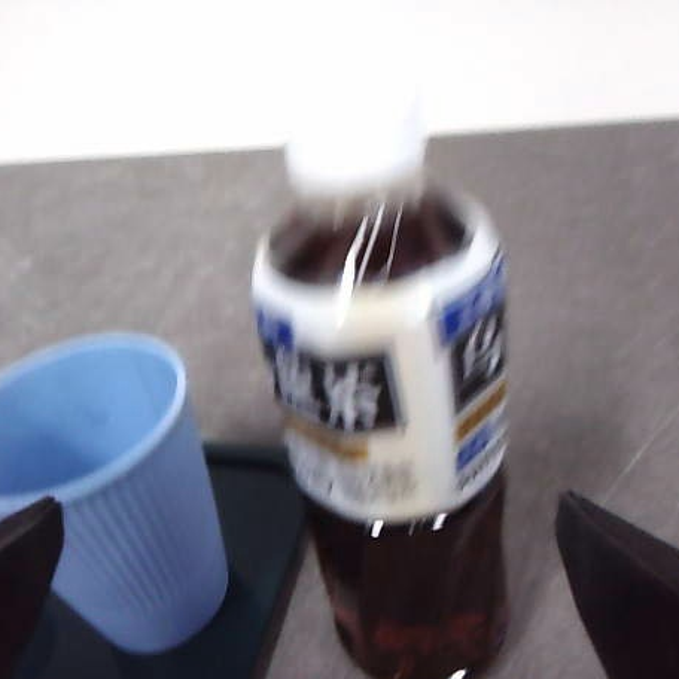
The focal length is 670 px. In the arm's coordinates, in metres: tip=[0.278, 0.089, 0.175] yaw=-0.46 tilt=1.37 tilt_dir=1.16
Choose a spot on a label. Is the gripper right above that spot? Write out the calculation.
Label: at (390, 387)
Spot straight below the gripper: below the picture
Error right in the picture ≈ 0.018 m
Error up in the picture ≈ 0.037 m
Picture right, in the arm's axes = (cos(yaw), sin(yaw)) = (cos(-0.46), sin(-0.46)) = (0.896, -0.444)
Picture up, in the arm's axes = (-sin(yaw), cos(yaw)) = (0.444, 0.896)
Move = error right · picture right + error up · picture up = 0.018 · (0.896, -0.444) + 0.037 · (0.444, 0.896) = (0.033, 0.025) m
New position = tip + move = (0.278, 0.089) + (0.033, 0.025) = (0.311, 0.114) m
Length of the move = √(0.033² + 0.025²) = 0.041 m
Lined up (within 0.02 m)? 0.041 ≥ 0.02, so no
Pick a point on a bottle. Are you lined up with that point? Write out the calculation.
Bottle: at (380, 274)
Spot straight below the gripper: below the picture
Error right in the picture ≈ 0.020 m
Error up in the picture ≈ 0.042 m
Picture right, in the arm's axes = (cos(yaw), sin(yaw)) = (cos(-0.46), sin(-0.46)) = (0.896, -0.444)
Picture up, in the arm's axes = (-sin(yaw), cos(yaw)) = (0.444, 0.896)
Move = error right · picture right + error up · picture up = 0.020 · (0.896, -0.444) + 0.042 · (0.444, 0.896) = (0.037, 0.029) m
New position = tip + move = (0.278, 0.089) + (0.037, 0.029) = (0.315, 0.118) m
Length of the move = √(0.037² + 0.029²) = 0.047 m
Lined up (within 0.02 m)? 0.047 ≥ 0.02, so no
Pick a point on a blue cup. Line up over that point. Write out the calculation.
Blue cup: at (85, 425)
Spot straight below the gripper: below the picture
Error right in the picture ≈ -0.100 m
Error up in the picture ≈ 0.116 m
Picture right, in the arm's axes = (cos(yaw), sin(yaw)) = (cos(-0.46), sin(-0.46)) = (0.896, -0.444)
Picture up, in the arm's axes = (-sin(yaw), cos(yaw)) = (0.444, 0.896)
Move = error right · picture right + error up · picture up = -0.100 · (0.896, -0.444) + 0.116 · (0.444, 0.896) = (-0.038, 0.148) m
New position = tip + move = (0.278, 0.089) + (-0.038, 0.148) = (0.240, 0.237) m
Length of the move = √((-0.038)² + 0.148²) = 0.153 m
Lined up already (within 0.02 m)? 0.153 ≥ 0.02, so no
